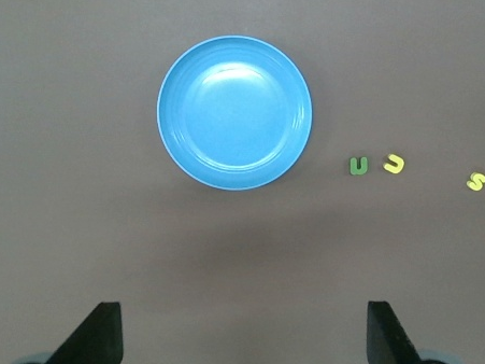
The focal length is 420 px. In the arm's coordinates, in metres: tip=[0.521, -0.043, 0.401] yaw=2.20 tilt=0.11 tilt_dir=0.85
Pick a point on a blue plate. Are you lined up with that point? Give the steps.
Blue plate: at (233, 108)
Where the gripper would land: (256, 140)
Offset right in the picture ≈ -0.029 m
Offset up in the picture ≈ 0.043 m
Picture right, in the arm's axes = (cos(yaw), sin(yaw)) = (cos(2.20), sin(2.20)) = (-0.589, 0.808)
Picture up, in the arm's axes = (-sin(yaw), cos(yaw)) = (-0.808, -0.589)
Move = offset right × picture right + offset up × picture up = -0.029 × (-0.589, 0.808) + 0.043 × (-0.808, -0.589) = (-0.018, -0.049) m
Goal = tip + move = (0.521, -0.043) + (-0.018, -0.049) = (0.503, -0.092) m
Distance to move = √((-0.018)² + (-0.049)²) = 0.052 m
Lined up (within 0.02 m)? 0.052 ≥ 0.02, so no
